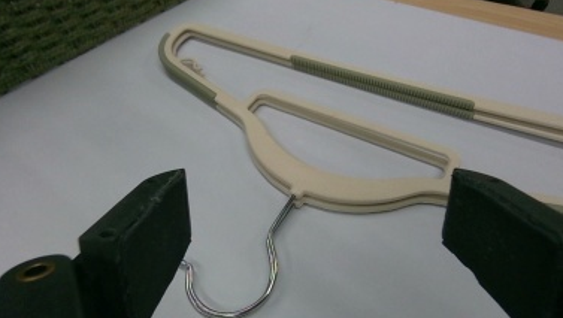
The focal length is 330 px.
Q1. What is the distance between the camera and the hook at column 271, row 248?
A1. Approx. 17.7 cm.

Q2. What is the distance between the camera and the surface at column 18, row 238?
A2. Approx. 19.8 cm.

Q3. What is the distance between the camera and the surface at column 206, row 3?
A3. Approx. 39.0 cm.

